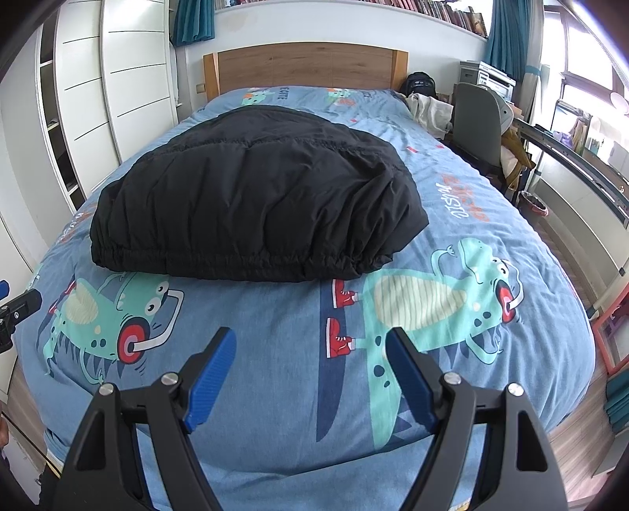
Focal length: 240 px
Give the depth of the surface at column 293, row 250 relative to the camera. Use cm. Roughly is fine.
28 cm
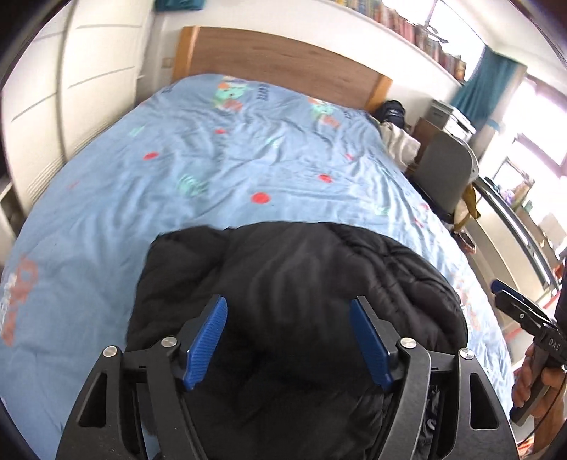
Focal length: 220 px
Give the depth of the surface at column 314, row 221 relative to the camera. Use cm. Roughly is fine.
49 cm
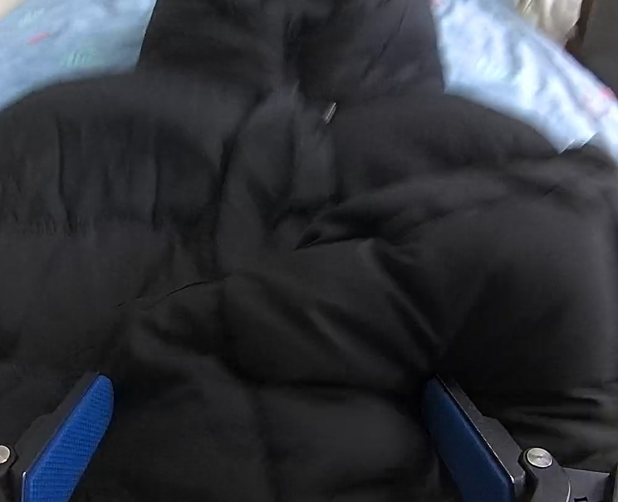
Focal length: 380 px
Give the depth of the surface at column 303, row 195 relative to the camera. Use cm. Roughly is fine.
17 cm
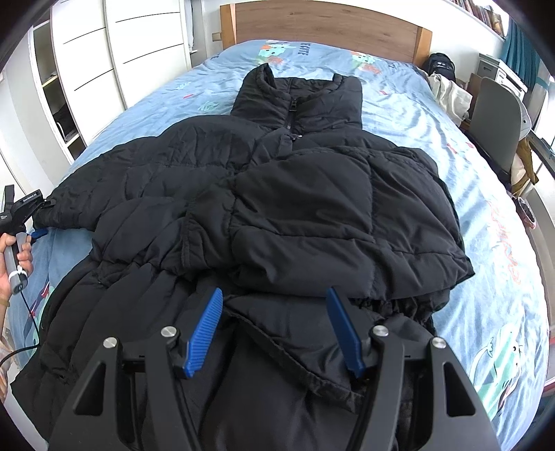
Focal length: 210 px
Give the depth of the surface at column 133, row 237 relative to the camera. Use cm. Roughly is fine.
20 cm
